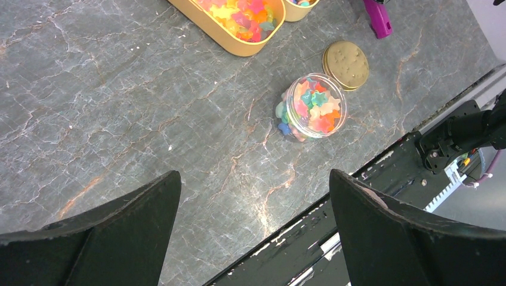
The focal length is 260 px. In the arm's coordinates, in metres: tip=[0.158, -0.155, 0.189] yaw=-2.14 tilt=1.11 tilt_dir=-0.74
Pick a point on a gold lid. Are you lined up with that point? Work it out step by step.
Gold lid: at (345, 61)
Where the gripper would land if it went straight down: (207, 186)
Gap right in the picture: about 0.213 m
Gap up in the picture: about 0.200 m
Picture right, in the arm's axes = (cos(yaw), sin(yaw)) = (cos(-2.14), sin(-2.14)) = (-0.539, -0.842)
Picture up, in the arm's axes = (-sin(yaw), cos(yaw)) = (0.842, -0.539)
Move = gap right * picture right + gap up * picture up = 0.213 * (-0.539, -0.842) + 0.200 * (0.842, -0.539) = (0.054, -0.287) m
Goal = tip + move = (0.158, -0.155) + (0.054, -0.287) = (0.212, -0.442) m
Length of the move = sqrt(0.054^2 + (-0.287)^2) = 0.292 m
Lined up (within 0.02 m)? 0.292 >= 0.02, so no
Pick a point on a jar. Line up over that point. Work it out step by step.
Jar: at (311, 111)
Where the gripper would land if it went straight down: (207, 186)
Gap right in the picture: about 0.120 m
Gap up in the picture: about 0.091 m
Picture right, in the arm's axes = (cos(yaw), sin(yaw)) = (cos(-2.14), sin(-2.14)) = (-0.539, -0.842)
Picture up, in the arm's axes = (-sin(yaw), cos(yaw)) = (0.842, -0.539)
Move = gap right * picture right + gap up * picture up = 0.120 * (-0.539, -0.842) + 0.091 * (0.842, -0.539) = (0.012, -0.150) m
Goal = tip + move = (0.158, -0.155) + (0.012, -0.150) = (0.170, -0.305) m
Length of the move = sqrt(0.012^2 + (-0.150)^2) = 0.150 m
Lined up before moving (within 0.02 m)? 0.150 >= 0.02, so no
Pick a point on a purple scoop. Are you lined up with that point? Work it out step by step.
Purple scoop: at (380, 26)
Where the gripper would land if it went straight down: (207, 186)
Gap right in the picture: about 0.287 m
Gap up in the picture: about 0.274 m
Picture right, in the arm's axes = (cos(yaw), sin(yaw)) = (cos(-2.14), sin(-2.14)) = (-0.539, -0.842)
Picture up, in the arm's axes = (-sin(yaw), cos(yaw)) = (0.842, -0.539)
Move = gap right * picture right + gap up * picture up = 0.287 * (-0.539, -0.842) + 0.274 * (0.842, -0.539) = (0.076, -0.389) m
Goal = tip + move = (0.158, -0.155) + (0.076, -0.389) = (0.234, -0.544) m
Length of the move = sqrt(0.076^2 + (-0.389)^2) = 0.396 m
Lined up (within 0.02 m)? 0.396 >= 0.02, so no
